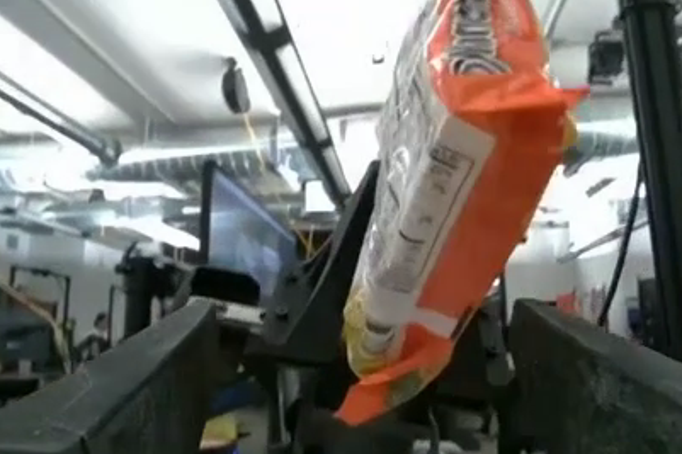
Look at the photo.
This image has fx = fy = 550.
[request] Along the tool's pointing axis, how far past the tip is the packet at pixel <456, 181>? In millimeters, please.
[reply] Roughly 17 mm
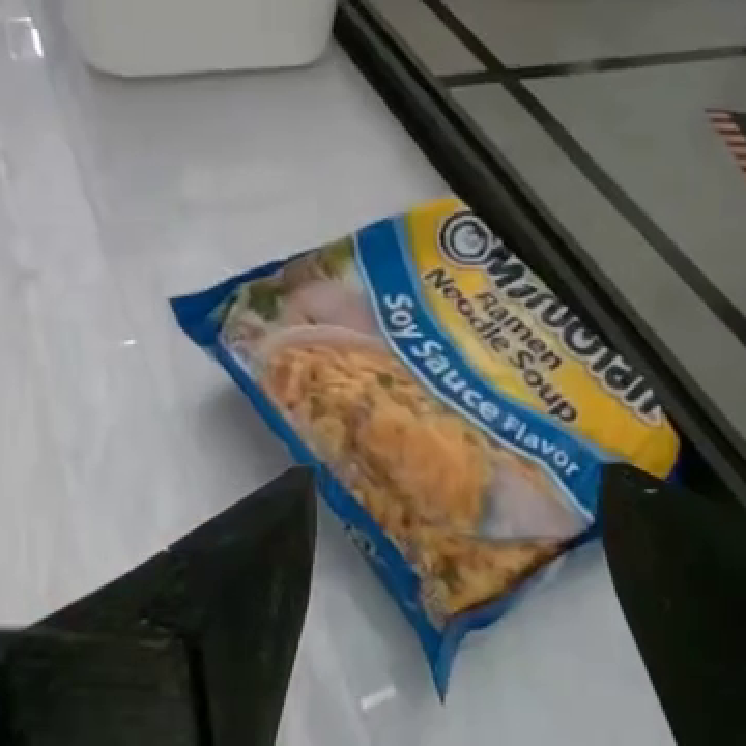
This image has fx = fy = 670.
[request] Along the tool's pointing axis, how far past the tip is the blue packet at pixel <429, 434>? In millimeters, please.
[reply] Roughly 71 mm
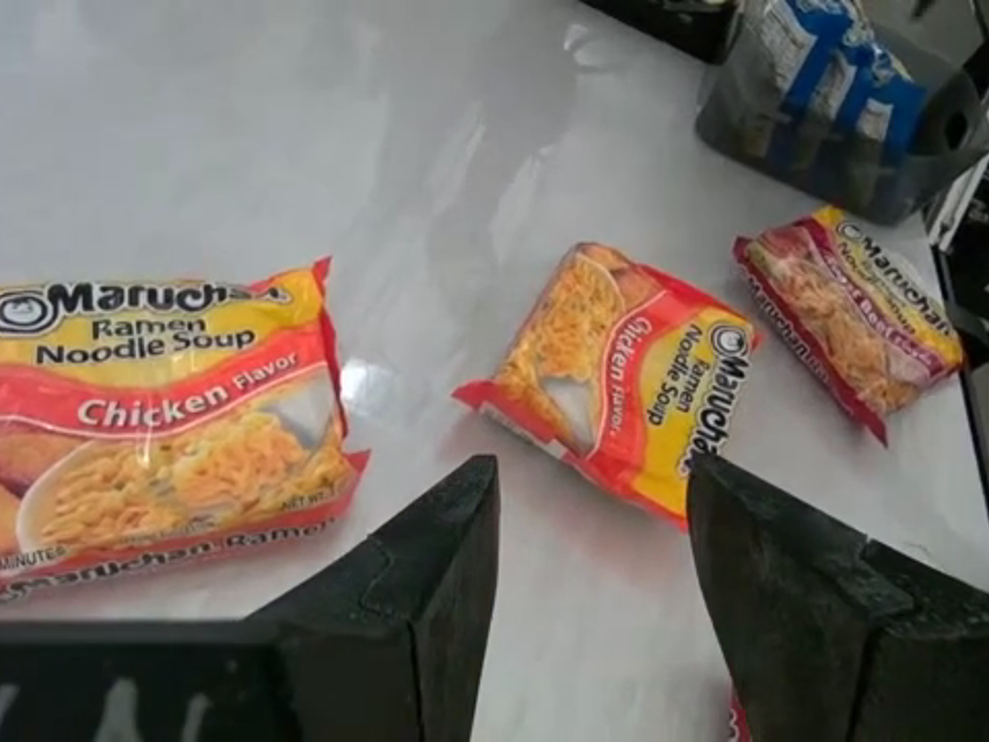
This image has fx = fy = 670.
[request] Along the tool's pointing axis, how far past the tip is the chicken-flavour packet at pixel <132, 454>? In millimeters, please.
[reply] Roughly 94 mm
